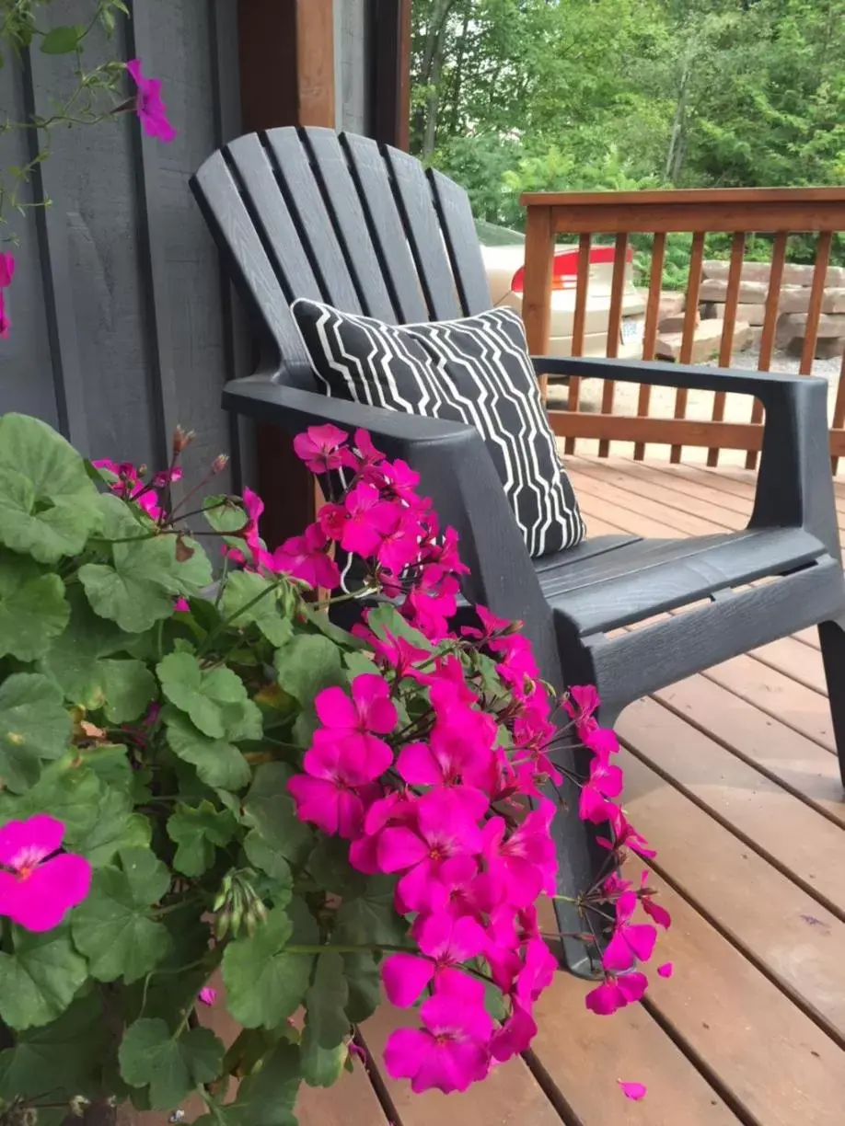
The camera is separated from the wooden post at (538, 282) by 13.6 ft.
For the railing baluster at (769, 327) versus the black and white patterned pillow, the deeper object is the railing baluster.
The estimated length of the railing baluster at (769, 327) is 2.3 ft.
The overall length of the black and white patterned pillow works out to 2.0 ft.
